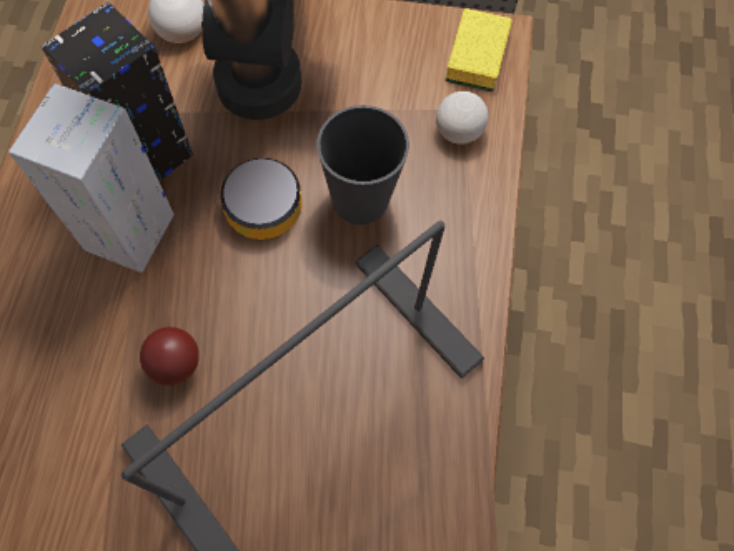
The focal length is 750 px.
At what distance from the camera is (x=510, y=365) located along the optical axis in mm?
1612

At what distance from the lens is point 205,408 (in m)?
0.522

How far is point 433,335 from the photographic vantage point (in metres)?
0.751

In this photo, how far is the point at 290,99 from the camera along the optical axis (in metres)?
0.845

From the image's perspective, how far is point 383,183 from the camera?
0.710m

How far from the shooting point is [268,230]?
77.5 cm

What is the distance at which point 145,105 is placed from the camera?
71.0cm

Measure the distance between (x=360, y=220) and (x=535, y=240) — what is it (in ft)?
3.297

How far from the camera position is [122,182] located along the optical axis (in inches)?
26.10

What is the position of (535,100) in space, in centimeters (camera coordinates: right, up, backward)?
(41.2, 43.1, -186.6)

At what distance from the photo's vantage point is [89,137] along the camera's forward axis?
0.607m

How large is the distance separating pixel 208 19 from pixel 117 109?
178 millimetres

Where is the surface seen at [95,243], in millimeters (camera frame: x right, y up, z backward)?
(-276, 32, -746)

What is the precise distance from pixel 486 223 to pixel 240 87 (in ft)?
1.023

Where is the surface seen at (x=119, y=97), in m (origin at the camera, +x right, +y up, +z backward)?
(-0.228, 0.164, -0.673)
